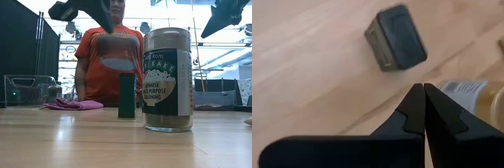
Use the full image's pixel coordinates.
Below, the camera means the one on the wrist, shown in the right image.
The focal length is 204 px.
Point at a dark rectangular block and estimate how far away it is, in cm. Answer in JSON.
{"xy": [396, 39], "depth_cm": 18.0}
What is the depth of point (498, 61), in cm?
31.4
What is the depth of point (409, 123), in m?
0.06
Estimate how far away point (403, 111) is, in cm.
7.1
